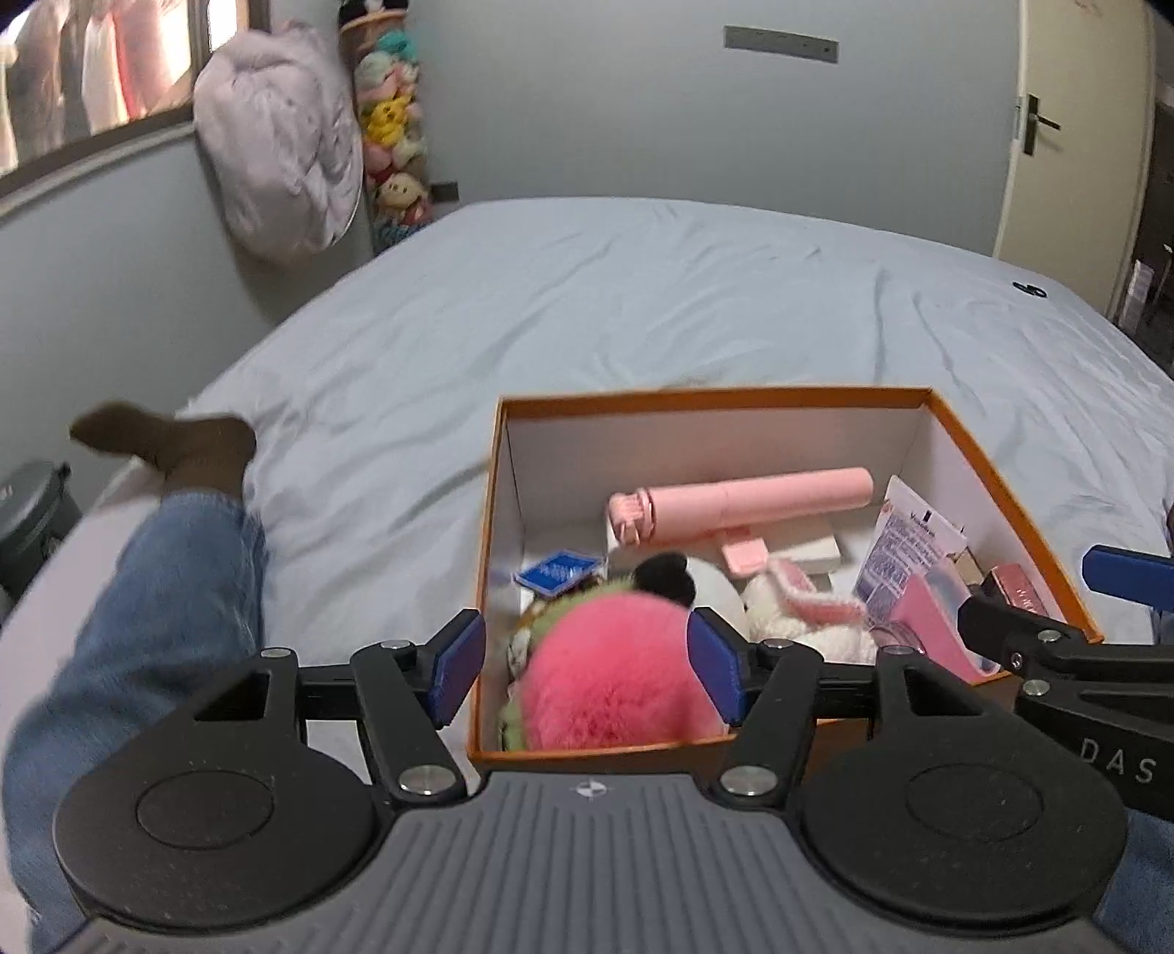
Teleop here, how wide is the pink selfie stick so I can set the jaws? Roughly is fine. about 1 inch
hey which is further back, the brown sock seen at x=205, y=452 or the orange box the brown sock
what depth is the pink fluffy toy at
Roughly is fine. about 8 inches
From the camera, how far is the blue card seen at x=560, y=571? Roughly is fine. about 13 inches
